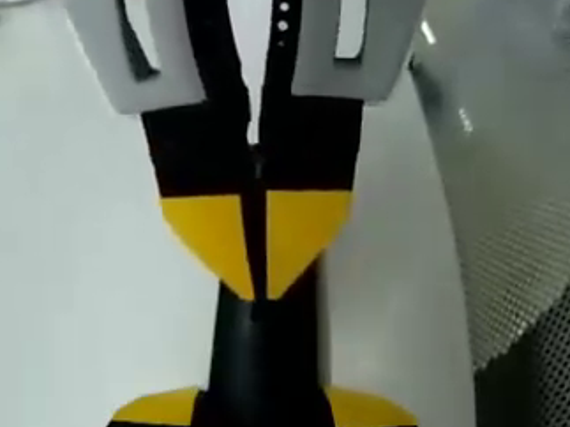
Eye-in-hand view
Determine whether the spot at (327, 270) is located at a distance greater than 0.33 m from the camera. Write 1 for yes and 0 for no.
0

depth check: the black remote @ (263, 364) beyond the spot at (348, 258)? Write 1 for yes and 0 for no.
0

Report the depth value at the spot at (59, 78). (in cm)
27.4 cm.

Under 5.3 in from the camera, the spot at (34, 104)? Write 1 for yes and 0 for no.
0

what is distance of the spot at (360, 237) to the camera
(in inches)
7.0 in.

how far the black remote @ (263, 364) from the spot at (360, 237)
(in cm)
7.8 cm.

